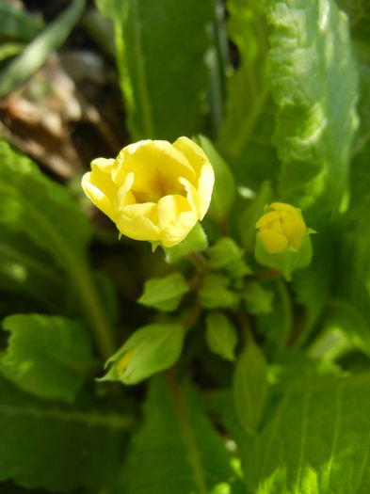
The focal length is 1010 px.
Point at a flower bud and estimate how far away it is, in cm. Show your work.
Location: (282, 239)
Edge pixels: (277, 202), (289, 280)
Size in pixels = sqrt((289 - 277)^2 + (280 - 202)^2) = 79 px
Physical size: about 1.3 cm
Distance from the camera = focal length * physical size / size in pixels = 1010 * 1.3 / 79 = 16.6 cm
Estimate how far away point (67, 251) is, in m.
0.226
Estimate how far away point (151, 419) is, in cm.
20.8
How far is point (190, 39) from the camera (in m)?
0.225
